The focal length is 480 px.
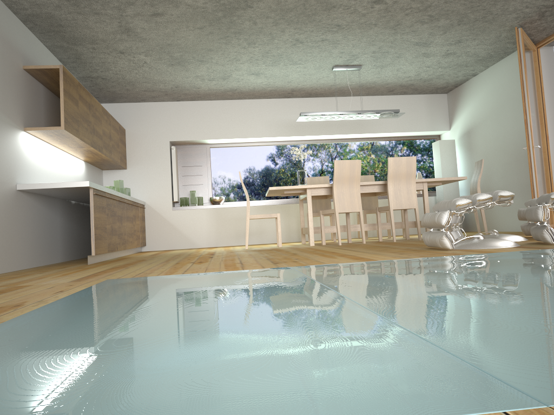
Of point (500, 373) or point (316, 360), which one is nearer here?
point (500, 373)

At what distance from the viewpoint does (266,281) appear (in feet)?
7.42

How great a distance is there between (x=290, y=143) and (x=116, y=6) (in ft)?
14.5

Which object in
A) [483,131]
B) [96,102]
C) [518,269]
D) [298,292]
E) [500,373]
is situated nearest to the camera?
[500,373]

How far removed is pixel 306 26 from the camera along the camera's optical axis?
530cm

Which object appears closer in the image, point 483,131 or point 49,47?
point 49,47

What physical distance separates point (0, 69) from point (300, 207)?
4.07m

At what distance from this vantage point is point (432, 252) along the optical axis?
3534 mm

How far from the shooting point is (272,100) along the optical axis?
322 inches

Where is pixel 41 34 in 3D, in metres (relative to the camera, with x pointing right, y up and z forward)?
(-2.50, 1.69, 5.11)

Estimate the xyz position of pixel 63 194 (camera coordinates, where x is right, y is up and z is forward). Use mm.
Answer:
(-2290, -12, 5146)

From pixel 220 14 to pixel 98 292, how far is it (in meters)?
3.52

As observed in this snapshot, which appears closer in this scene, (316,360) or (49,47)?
(316,360)

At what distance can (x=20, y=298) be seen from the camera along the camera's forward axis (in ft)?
7.14

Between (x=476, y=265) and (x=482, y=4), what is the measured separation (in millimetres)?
3680

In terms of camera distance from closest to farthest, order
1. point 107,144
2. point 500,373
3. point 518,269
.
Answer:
point 500,373 → point 518,269 → point 107,144

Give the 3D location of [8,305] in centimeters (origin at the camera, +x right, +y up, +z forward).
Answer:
(-109, -46, 195)

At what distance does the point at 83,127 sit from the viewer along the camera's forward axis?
17.8ft

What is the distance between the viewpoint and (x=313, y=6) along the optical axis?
190 inches

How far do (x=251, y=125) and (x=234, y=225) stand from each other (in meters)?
1.72

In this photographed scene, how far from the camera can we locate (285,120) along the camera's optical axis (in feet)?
26.8

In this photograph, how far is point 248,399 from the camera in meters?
0.70

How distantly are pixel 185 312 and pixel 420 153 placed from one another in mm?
7958
